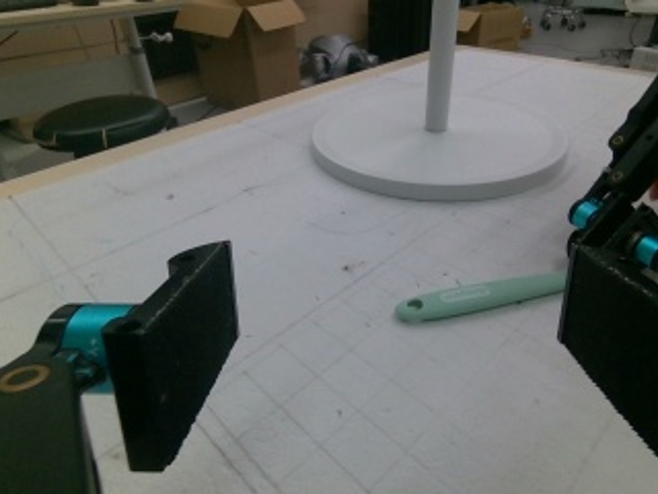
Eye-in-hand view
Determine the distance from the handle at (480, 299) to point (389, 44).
approx. 2.742 metres
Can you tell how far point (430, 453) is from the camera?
approx. 0.154 metres
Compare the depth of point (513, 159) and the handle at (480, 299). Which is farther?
point (513, 159)
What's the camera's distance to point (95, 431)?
approx. 0.173 metres
